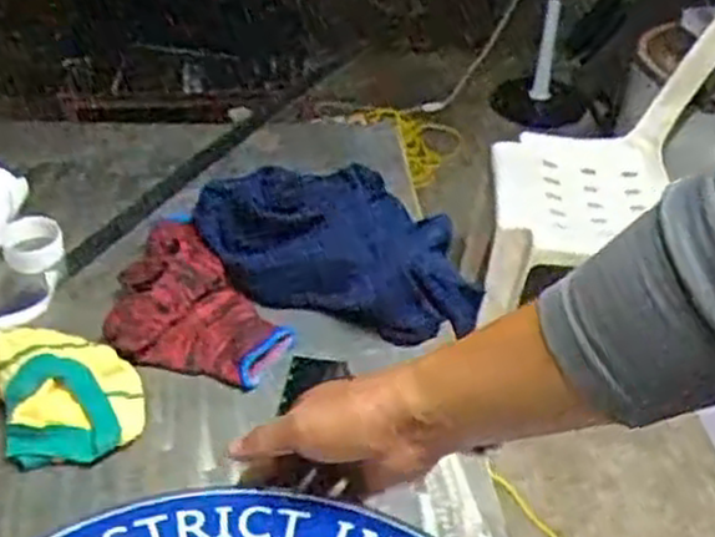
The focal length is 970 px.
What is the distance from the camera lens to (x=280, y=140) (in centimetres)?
107.4

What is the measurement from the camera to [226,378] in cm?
79.5

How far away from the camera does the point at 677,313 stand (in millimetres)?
463

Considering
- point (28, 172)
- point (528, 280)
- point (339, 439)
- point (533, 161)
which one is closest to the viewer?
point (339, 439)

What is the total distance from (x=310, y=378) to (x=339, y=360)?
3.0 cm

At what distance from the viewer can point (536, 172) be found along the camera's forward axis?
1.859 metres

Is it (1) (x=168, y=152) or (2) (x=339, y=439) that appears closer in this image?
(2) (x=339, y=439)

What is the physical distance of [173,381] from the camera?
2.564ft

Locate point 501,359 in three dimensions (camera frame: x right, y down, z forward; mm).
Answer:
(80, 51, 546)

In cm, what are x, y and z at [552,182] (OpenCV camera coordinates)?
(37.0, -16.3, 185.9)

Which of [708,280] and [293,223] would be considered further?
[293,223]

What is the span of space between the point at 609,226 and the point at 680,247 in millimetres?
1410

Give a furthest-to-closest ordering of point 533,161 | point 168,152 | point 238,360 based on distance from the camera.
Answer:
1. point 533,161
2. point 168,152
3. point 238,360

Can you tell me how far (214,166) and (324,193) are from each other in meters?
0.204

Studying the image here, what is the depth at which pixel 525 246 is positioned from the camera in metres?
1.745

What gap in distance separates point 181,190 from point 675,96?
4.195ft

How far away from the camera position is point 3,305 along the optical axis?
2.801 feet

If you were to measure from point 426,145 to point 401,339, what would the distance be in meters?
1.869

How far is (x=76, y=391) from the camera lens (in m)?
0.728

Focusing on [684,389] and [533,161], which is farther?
[533,161]

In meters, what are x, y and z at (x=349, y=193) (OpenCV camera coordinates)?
(-0.007, -0.069, 0.893)

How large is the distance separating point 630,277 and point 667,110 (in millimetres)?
1564

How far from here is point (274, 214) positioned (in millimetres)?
874
